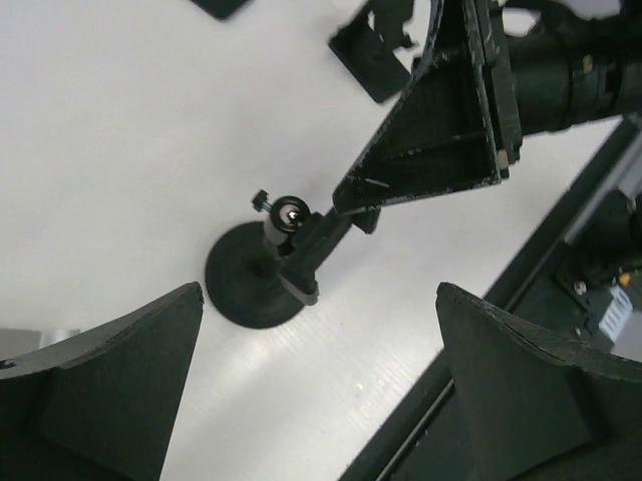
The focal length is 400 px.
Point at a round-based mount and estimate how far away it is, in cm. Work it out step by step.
Position in the image: (246, 291)
Edges: (224, 236), (269, 326)
Apparent size = √((269 - 224)² + (326 - 236)²) = 101 px
True size ≈ 10.3 cm
Depth = focal length × true size / apparent size = 400 × 10.3 / 101 = 40.8 cm
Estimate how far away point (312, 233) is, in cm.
23.8
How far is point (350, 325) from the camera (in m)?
0.42
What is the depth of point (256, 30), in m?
0.49
